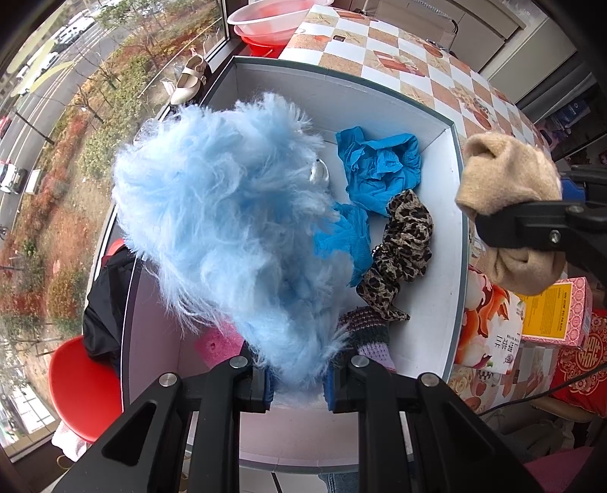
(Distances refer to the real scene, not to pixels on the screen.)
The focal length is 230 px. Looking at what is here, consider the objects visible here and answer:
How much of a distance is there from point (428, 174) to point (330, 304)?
190 mm

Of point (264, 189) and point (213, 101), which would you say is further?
point (213, 101)

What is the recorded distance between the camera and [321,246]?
7.9 centimetres

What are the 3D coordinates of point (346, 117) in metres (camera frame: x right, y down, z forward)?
(0.047, -0.136, 0.191)

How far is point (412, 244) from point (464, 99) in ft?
1.356

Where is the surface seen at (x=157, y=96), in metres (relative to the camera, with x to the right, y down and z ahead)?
(-1.087, -1.259, 1.234)

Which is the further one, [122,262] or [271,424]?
[122,262]

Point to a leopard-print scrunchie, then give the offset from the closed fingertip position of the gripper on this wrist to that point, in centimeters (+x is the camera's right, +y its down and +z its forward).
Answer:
[402, 247], offset (7.6, -4.3, 2.6)

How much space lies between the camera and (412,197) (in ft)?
0.483

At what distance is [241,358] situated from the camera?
78 mm

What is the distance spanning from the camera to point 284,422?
0.527ft

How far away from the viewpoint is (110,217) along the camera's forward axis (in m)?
0.545

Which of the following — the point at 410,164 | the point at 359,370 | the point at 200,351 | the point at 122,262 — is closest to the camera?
the point at 359,370

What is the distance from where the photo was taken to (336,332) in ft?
0.272

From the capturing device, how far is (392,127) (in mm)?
186

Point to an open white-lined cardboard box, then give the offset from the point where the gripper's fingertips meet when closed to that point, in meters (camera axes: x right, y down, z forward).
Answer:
(436, 125), offset (0.128, -0.158, 0.031)

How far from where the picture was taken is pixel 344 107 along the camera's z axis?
7.02 inches

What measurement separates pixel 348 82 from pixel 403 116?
0.196 ft

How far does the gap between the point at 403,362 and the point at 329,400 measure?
135 millimetres
